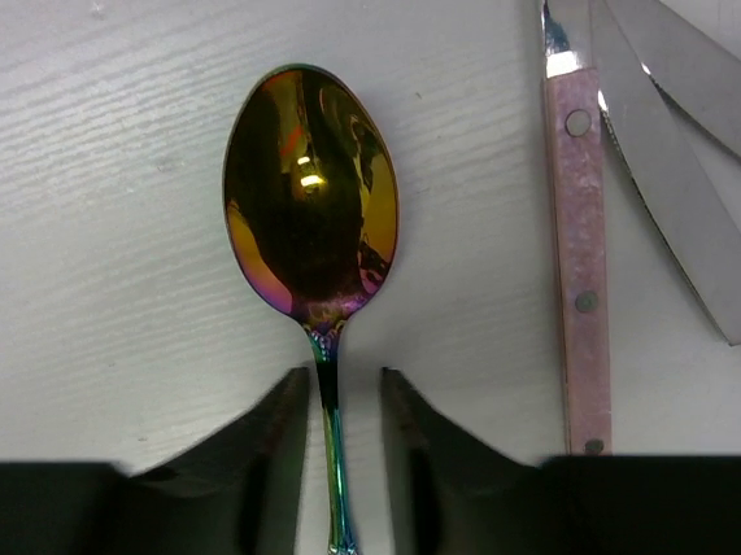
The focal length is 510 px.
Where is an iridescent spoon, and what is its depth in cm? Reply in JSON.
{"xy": [309, 171], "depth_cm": 11.5}
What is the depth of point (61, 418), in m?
0.15
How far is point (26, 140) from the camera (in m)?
0.13
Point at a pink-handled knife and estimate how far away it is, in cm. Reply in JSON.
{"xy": [571, 84], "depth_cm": 12.5}
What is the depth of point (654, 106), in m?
0.13
